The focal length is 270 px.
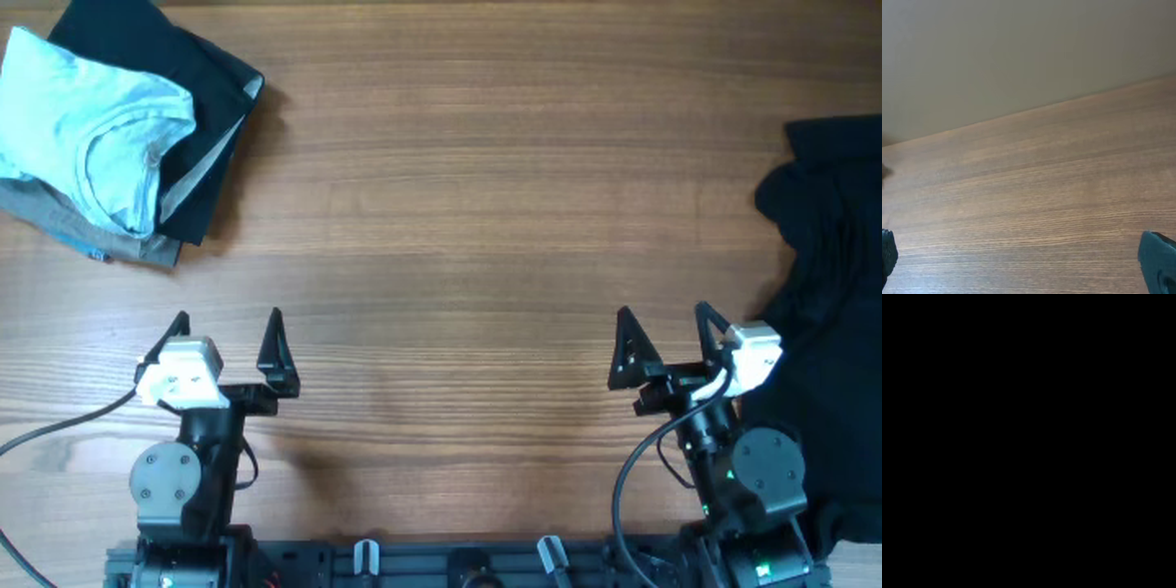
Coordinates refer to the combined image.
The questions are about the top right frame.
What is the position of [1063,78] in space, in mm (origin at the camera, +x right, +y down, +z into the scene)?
(73, -148, 578)

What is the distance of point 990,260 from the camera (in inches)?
12.13

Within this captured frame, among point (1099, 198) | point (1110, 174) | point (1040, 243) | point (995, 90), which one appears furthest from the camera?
point (995, 90)

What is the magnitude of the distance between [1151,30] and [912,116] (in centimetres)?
57.8

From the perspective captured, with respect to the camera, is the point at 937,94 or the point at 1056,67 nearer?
the point at 1056,67

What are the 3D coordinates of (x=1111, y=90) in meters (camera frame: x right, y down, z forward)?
(0.178, -0.124, 0.583)

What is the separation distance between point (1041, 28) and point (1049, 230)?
0.391 meters

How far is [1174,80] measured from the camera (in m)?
0.527

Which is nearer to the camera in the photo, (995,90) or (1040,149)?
(1040,149)

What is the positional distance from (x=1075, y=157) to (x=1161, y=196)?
14.5 centimetres

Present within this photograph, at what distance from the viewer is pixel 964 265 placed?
1.031 ft

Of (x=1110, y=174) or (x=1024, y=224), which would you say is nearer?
(x=1024, y=224)

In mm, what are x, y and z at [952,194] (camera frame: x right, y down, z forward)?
(-130, 81, 444)

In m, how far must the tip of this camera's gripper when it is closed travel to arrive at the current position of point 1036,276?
0.206

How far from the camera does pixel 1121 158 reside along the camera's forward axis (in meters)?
0.387

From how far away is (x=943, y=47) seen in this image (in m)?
0.562

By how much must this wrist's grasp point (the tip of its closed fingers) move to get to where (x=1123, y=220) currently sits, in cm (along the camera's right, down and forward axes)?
(11.0, 4.7, 20.6)

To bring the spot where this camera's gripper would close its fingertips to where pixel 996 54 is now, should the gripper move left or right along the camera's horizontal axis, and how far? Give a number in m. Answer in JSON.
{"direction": "left", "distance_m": 0.065}

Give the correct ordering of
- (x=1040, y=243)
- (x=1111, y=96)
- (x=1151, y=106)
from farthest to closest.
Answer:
(x=1111, y=96)
(x=1151, y=106)
(x=1040, y=243)

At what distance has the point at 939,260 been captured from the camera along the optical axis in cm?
33.2

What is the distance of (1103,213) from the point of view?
1.037ft

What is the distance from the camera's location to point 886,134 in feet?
2.361

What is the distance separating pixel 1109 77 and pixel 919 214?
0.455m

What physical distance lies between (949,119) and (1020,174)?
32.6 centimetres

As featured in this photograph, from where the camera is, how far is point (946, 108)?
65.0 centimetres

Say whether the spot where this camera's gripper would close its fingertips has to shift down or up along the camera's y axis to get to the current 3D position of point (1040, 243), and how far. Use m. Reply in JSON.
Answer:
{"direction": "down", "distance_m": 0.077}

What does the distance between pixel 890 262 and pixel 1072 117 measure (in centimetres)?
47.6
